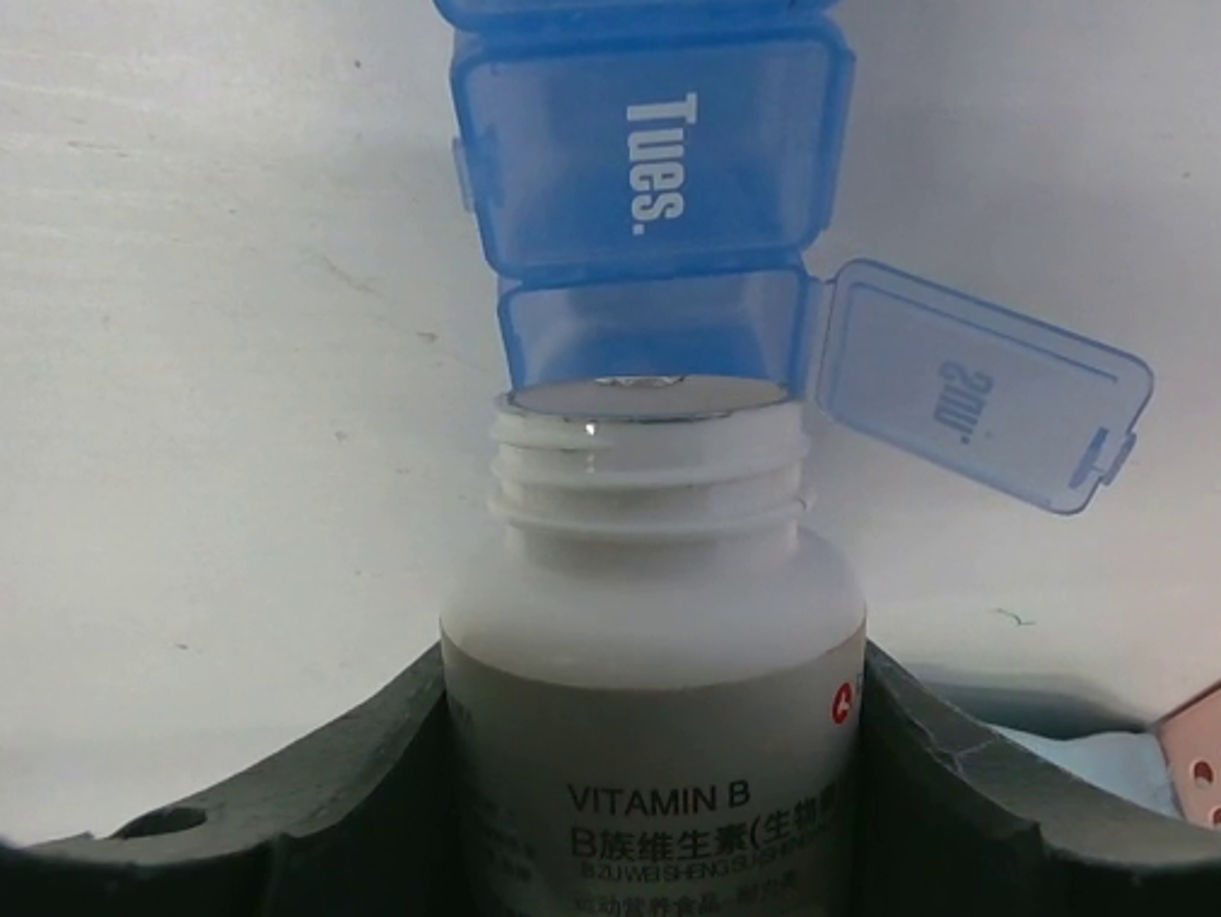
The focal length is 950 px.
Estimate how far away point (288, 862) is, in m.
0.065
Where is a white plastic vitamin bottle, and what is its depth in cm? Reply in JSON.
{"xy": [655, 640], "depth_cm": 9.4}
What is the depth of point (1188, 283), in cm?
15.3
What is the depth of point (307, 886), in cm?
6.8
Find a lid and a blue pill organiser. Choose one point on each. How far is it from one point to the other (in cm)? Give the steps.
Lid: at (643, 155), depth ≈ 9.6 cm
Blue pill organiser: at (1007, 399), depth ≈ 11.2 cm
Gap across the image ≈ 4.9 cm
Depth gap = 11.2 - 9.6 = 1.6 cm
Straight-line distance = √(gap across the image² + depth gap²) = √(4.9² + 1.6²) = 5.2 cm
